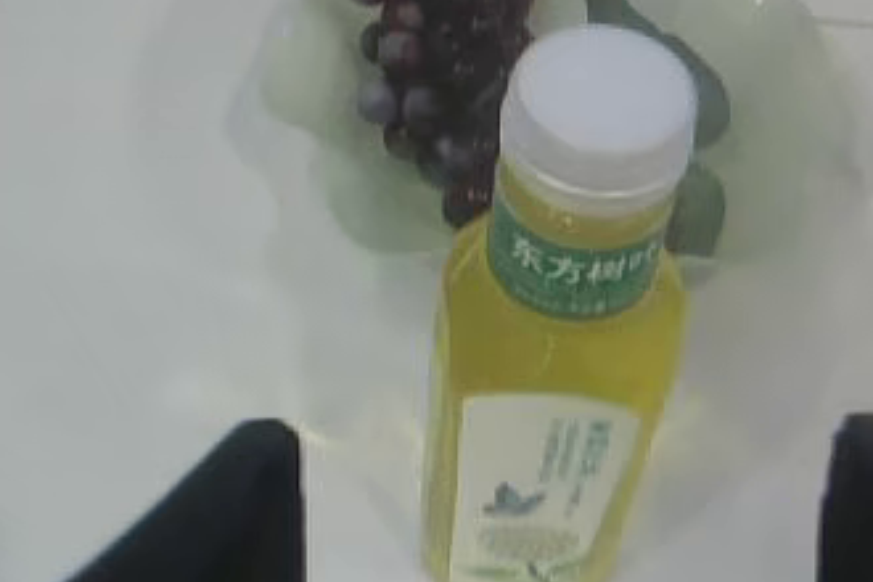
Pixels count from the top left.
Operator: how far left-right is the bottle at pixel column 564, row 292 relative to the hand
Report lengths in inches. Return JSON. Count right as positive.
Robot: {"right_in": 0.1}
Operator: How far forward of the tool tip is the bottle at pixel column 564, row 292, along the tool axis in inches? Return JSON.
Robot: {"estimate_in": 5.9}
